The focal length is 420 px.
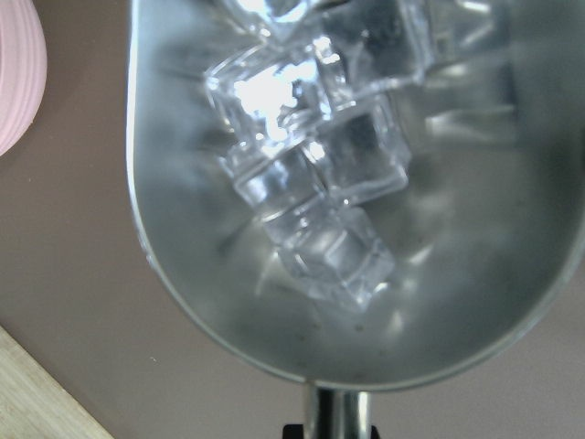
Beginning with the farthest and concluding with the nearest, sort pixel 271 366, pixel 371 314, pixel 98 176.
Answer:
pixel 98 176
pixel 371 314
pixel 271 366

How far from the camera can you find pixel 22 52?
0.878ft

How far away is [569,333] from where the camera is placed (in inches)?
13.31

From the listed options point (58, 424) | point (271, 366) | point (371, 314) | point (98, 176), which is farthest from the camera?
point (58, 424)

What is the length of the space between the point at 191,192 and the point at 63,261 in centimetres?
26.2

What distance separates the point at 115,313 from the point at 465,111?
33.1cm

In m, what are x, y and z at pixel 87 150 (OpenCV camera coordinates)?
(-0.173, -0.057, 0.353)

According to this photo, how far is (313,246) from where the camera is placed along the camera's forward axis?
0.173 metres

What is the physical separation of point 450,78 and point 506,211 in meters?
0.067

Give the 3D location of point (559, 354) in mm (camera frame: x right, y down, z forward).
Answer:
(216, 111, 342)

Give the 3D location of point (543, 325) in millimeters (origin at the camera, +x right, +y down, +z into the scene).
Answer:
(201, 86, 339)

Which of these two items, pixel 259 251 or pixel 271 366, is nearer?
pixel 271 366

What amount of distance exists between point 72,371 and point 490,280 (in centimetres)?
38.4

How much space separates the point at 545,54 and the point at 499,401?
0.290m

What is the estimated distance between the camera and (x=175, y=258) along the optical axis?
0.160m

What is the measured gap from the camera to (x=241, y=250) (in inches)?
6.78

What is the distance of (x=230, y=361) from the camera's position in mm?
376

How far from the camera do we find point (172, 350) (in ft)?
1.250

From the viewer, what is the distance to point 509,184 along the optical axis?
193mm

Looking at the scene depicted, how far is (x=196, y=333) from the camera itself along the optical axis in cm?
37.5

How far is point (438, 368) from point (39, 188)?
1.178ft

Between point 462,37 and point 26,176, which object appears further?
point 26,176

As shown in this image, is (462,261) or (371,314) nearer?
(371,314)
